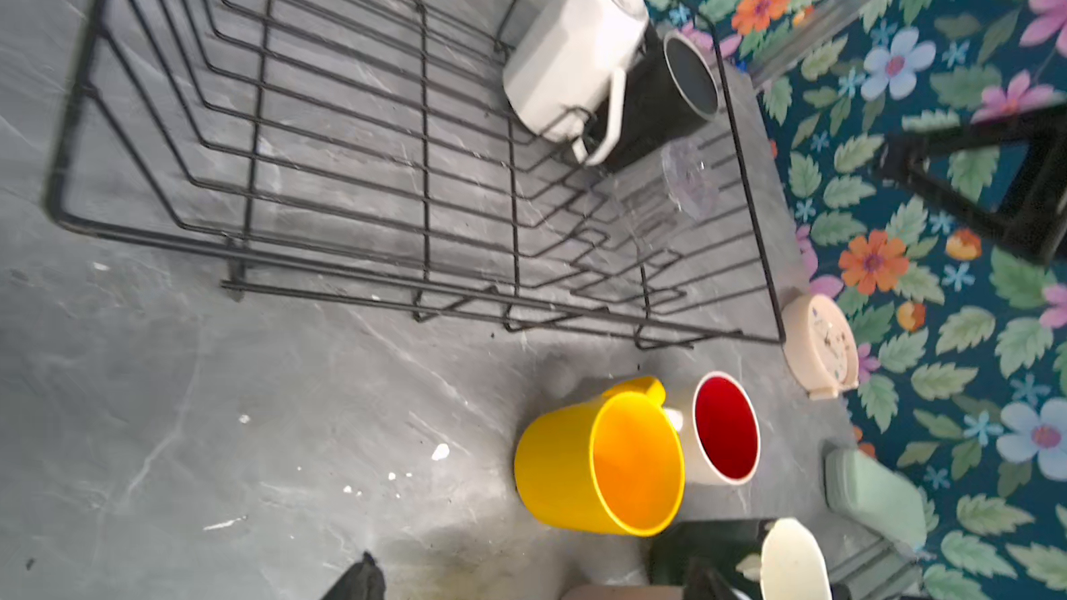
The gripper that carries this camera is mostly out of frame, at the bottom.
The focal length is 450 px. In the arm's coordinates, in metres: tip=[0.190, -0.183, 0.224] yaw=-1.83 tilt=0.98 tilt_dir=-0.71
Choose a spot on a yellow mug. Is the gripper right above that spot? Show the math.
Yellow mug: at (620, 438)
Going straight down, the gripper lands at: (326, 549)
Offset right in the picture ~ 0.181 m
Offset up in the picture ~ 0.065 m
Picture right, in the arm's axes = (cos(yaw), sin(yaw)) = (cos(-1.83), sin(-1.83)) = (-0.256, -0.967)
Picture up, in the arm's axes = (-sin(yaw), cos(yaw)) = (0.967, -0.256)
Move = offset right * picture right + offset up * picture up = 0.181 * (-0.256, -0.967) + 0.065 * (0.967, -0.256) = (0.017, -0.192) m
New position = tip + move = (0.190, -0.183) + (0.017, -0.192) = (0.207, -0.375) m
Distance to move = sqrt(0.017**2 + (-0.192)**2) = 0.193 m
Lined up (within 0.02 m)? 0.193 >= 0.02, so no
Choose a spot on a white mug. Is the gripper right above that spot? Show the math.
White mug: at (570, 60)
Going straight down, the gripper lands at: (326, 549)
Offset right in the picture ~ 0.109 m
Offset up in the picture ~ 0.324 m
Picture right, in the arm's axes = (cos(yaw), sin(yaw)) = (cos(-1.83), sin(-1.83)) = (-0.256, -0.967)
Picture up, in the arm's axes = (-sin(yaw), cos(yaw)) = (0.967, -0.256)
Move = offset right * picture right + offset up * picture up = 0.109 * (-0.256, -0.967) + 0.324 * (0.967, -0.256) = (0.285, -0.188) m
New position = tip + move = (0.190, -0.183) + (0.285, -0.188) = (0.475, -0.371) m
Distance to move = sqrt(0.285**2 + (-0.188)**2) = 0.341 m
Lined up (within 0.02 m)? 0.341 >= 0.02, so no
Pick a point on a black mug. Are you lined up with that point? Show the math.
Black mug: at (674, 99)
Going straight down, the gripper lands at: (326, 549)
Offset right in the picture ~ 0.202 m
Offset up in the picture ~ 0.320 m
Picture right, in the arm's axes = (cos(yaw), sin(yaw)) = (cos(-1.83), sin(-1.83)) = (-0.256, -0.967)
Picture up, in the arm's axes = (-sin(yaw), cos(yaw)) = (0.967, -0.256)
Move = offset right * picture right + offset up * picture up = 0.202 * (-0.256, -0.967) + 0.320 * (0.967, -0.256) = (0.258, -0.277) m
New position = tip + move = (0.190, -0.183) + (0.258, -0.277) = (0.448, -0.460) m
Distance to move = sqrt(0.258**2 + (-0.277)**2) = 0.379 m
Lined up (within 0.02 m)? 0.379 >= 0.02, so no
